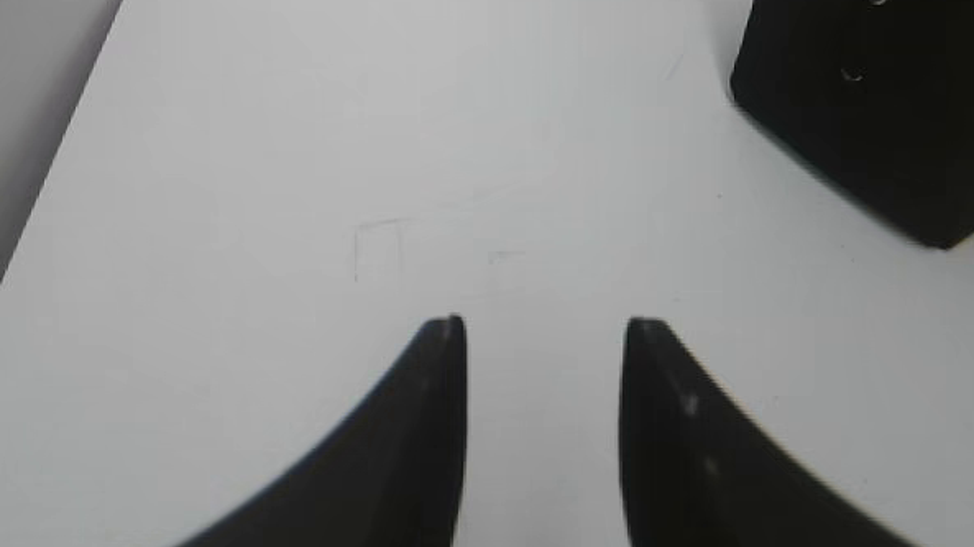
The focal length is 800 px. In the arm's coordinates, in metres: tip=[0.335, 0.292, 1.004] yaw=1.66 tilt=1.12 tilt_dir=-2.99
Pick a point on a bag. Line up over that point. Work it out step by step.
Bag: at (922, 73)
Going straight down, the gripper lands: below the picture
Offset right in the picture ≈ 0.158 m
Offset up in the picture ≈ 0.226 m
Picture right, in the arm's axes = (cos(yaw), sin(yaw)) = (cos(1.66), sin(1.66)) = (-0.089, 0.996)
Picture up, in the arm's axes = (-sin(yaw), cos(yaw)) = (-0.996, -0.089)
Move = offset right * picture right + offset up * picture up = 0.158 * (-0.089, 0.996) + 0.226 * (-0.996, -0.089) = (-0.239, 0.137) m
New position = tip + move = (0.335, 0.292) + (-0.239, 0.137) = (0.096, 0.429) m
Distance to move = sqrt((-0.239)^2 + 0.137^2) = 0.275 m
Lined up before the move (within 0.02 m)? 0.275 >= 0.02, so no
